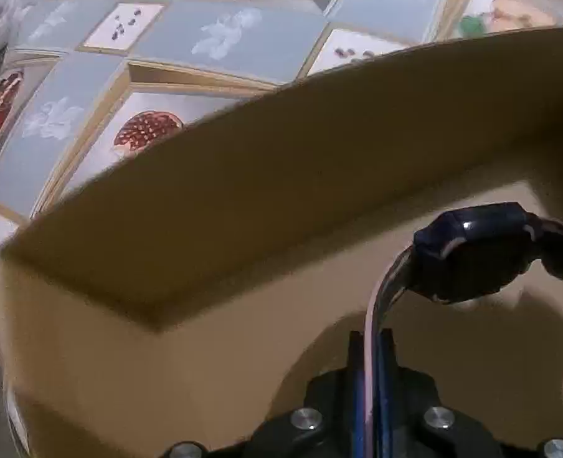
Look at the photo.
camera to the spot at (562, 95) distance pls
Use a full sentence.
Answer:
In camera coordinates, the spot at (562, 95) has a depth of 15.1 centimetres.
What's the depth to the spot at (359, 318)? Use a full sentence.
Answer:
The spot at (359, 318) appears at a camera distance of 18.2 centimetres.
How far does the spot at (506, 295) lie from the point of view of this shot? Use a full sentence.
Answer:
The distance from the camera to the spot at (506, 295) is 17.7 centimetres.
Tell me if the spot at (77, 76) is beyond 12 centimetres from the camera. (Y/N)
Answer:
Y.
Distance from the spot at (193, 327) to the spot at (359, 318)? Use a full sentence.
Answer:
The vector from the spot at (359, 318) to the spot at (193, 327) has a length of 8.4 centimetres.
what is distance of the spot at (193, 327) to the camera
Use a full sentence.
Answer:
From where the picture was taken, the spot at (193, 327) is about 19.0 centimetres away.
